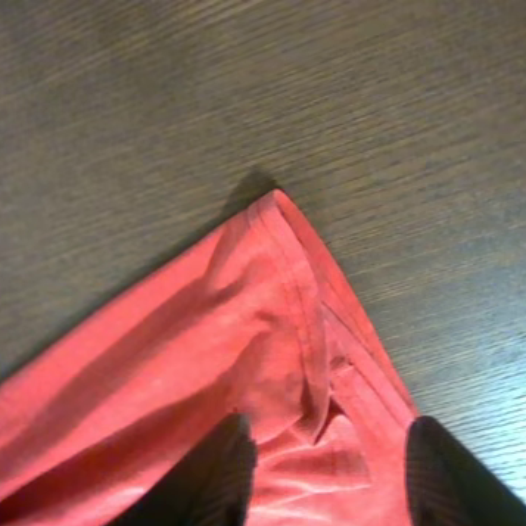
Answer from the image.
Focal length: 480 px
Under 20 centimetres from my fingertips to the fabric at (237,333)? Yes
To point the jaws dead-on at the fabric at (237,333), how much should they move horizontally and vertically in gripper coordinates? 4.4 centimetres left and 5.6 centimetres down
